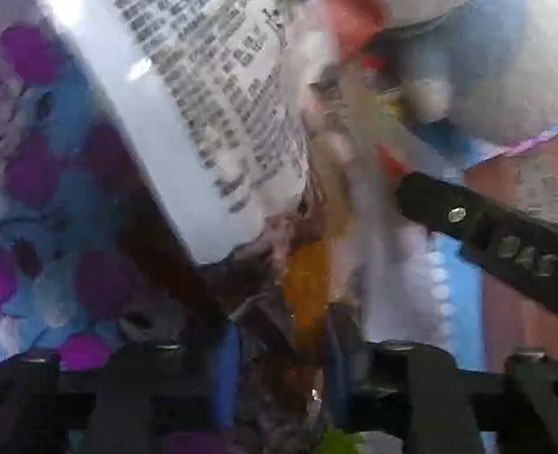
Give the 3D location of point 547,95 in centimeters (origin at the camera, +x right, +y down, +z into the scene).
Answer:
(14.0, -6.7, 28.6)

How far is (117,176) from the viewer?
17.7 centimetres

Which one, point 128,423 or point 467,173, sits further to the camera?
point 467,173

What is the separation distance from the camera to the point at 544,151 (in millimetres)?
309

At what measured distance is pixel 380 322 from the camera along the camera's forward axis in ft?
0.777

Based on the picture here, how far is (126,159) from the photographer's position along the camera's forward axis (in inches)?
7.13

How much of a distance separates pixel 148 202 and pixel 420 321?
5.28 inches

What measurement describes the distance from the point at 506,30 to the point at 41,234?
0.233 meters

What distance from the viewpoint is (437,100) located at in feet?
0.970

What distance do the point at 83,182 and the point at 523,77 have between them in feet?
0.726

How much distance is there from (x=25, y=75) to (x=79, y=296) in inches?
2.56

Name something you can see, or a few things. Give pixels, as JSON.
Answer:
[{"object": "large snack bag", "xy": [156, 10]}]

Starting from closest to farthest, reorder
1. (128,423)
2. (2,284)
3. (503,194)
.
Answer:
(128,423) → (2,284) → (503,194)

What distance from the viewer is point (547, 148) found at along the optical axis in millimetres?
309

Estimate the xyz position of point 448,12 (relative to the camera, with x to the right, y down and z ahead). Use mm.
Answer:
(81, -101, 267)

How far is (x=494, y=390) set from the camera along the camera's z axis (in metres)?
0.096

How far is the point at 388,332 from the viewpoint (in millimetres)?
238

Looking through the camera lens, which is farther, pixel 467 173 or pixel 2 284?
pixel 467 173
